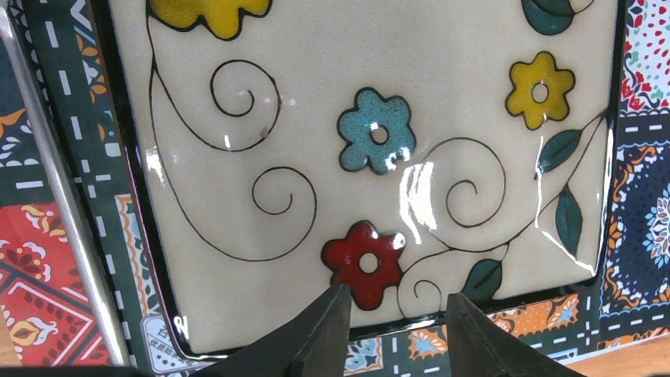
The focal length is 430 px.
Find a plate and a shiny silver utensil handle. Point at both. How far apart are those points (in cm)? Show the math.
Plate: at (367, 139), depth ~ 18.5 cm
Shiny silver utensil handle: at (80, 237), depth ~ 16.8 cm
Offset across the image ~ 12.0 cm
Depth offset = 18.5 - 16.8 = 1.7 cm
Total distance = sqrt(offset across the image**2 + depth offset**2) = sqrt(12.0**2 + 1.7**2) = 12.1 cm
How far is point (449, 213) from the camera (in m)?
0.203
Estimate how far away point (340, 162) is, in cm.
18.4
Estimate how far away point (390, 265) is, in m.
0.199
